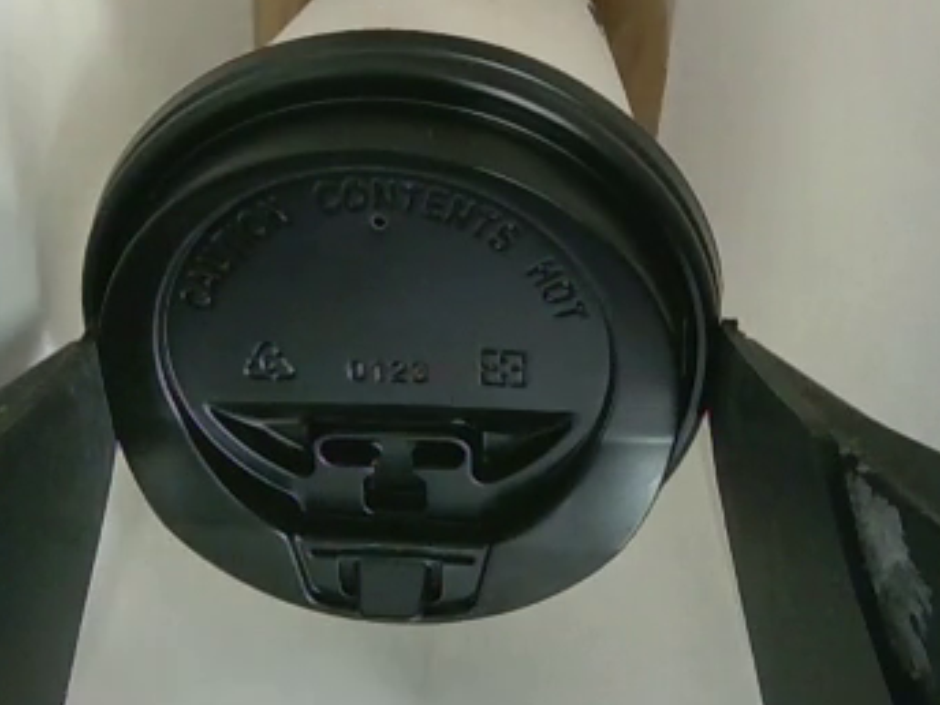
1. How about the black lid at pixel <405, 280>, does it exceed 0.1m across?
nope
